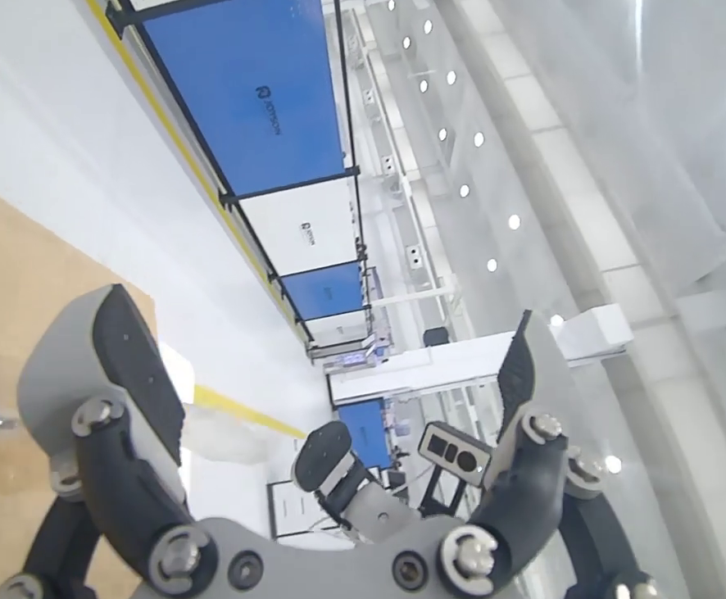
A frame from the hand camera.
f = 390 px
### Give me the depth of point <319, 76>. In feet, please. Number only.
7.8

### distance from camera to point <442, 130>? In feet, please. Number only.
28.5

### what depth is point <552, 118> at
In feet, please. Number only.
21.0

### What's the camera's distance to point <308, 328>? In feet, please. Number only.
19.3

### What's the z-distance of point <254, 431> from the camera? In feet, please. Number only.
9.6

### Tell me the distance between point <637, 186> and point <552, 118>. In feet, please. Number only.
5.9

